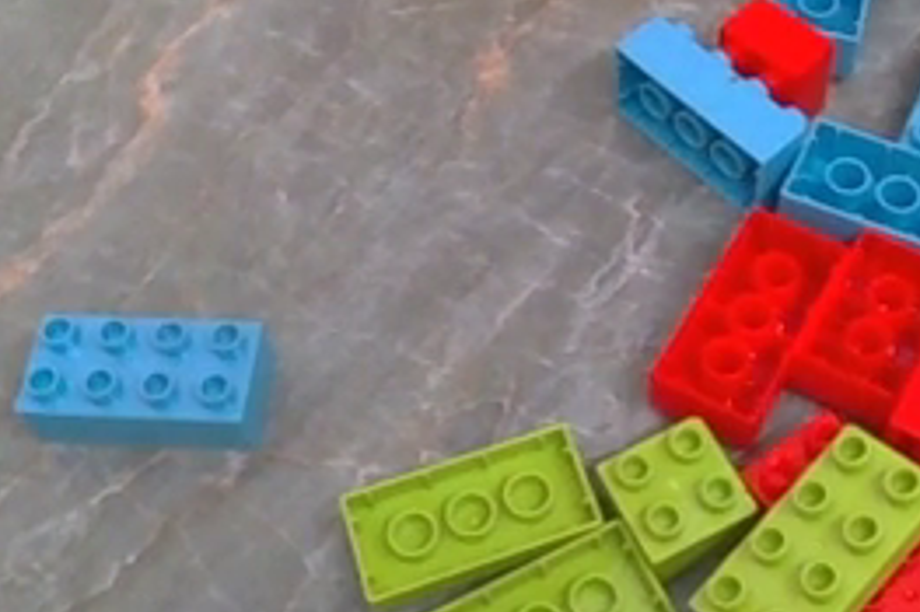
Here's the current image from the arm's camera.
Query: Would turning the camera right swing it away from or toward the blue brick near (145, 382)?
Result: away from
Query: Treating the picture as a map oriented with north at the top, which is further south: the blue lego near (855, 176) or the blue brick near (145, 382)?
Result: the blue brick
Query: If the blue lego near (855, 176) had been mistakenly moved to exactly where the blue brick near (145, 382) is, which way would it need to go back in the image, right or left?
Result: right
